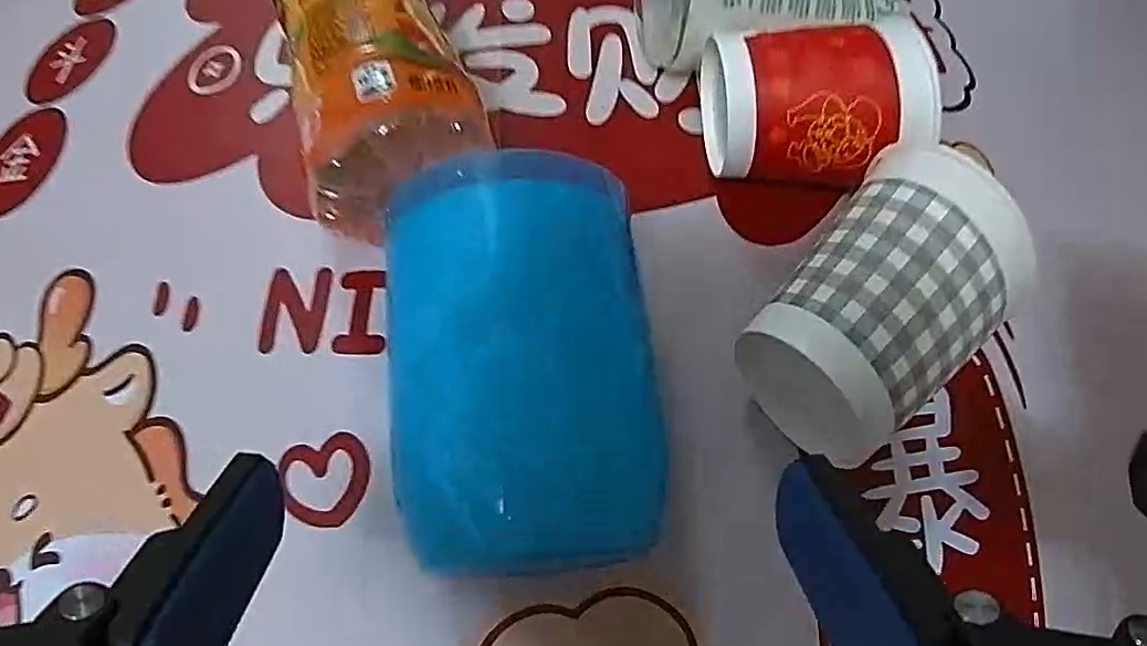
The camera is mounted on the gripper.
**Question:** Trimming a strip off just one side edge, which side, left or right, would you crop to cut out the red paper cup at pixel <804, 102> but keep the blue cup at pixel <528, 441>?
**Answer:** right

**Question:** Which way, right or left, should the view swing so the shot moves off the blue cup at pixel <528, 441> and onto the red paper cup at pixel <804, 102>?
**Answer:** right

